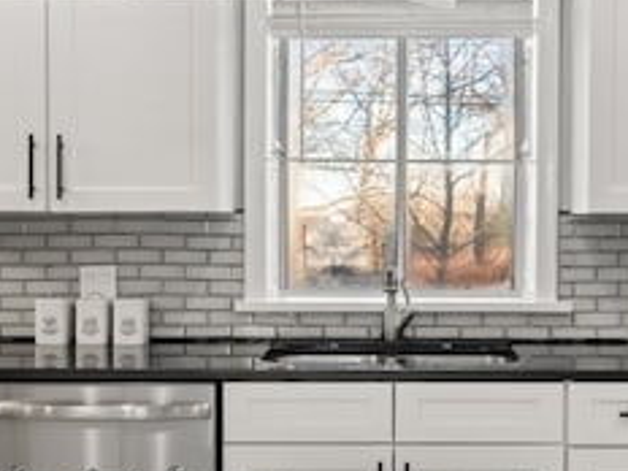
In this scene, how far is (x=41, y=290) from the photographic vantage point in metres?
4.39

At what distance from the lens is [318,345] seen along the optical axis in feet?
13.8

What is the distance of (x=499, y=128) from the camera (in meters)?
4.33

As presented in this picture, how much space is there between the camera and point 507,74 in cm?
432

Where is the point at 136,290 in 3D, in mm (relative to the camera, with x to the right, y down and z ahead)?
(-562, 176, 4347)

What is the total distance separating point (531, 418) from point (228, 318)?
1142mm

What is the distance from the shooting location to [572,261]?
4.26 metres

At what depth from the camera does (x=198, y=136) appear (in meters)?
3.97

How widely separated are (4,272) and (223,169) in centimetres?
88

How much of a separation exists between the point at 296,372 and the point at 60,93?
1115mm

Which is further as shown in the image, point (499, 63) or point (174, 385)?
point (499, 63)

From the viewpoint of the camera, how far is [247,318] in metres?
4.32

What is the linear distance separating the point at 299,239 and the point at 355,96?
19.7 inches

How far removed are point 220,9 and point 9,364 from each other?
46.6 inches

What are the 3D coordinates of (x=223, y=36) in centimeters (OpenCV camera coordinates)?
(-27, -59, 401)

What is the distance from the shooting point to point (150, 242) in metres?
4.34

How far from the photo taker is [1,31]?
4009mm

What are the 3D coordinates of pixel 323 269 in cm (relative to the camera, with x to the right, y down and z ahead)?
(3, 11, 438)

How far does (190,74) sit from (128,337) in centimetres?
83
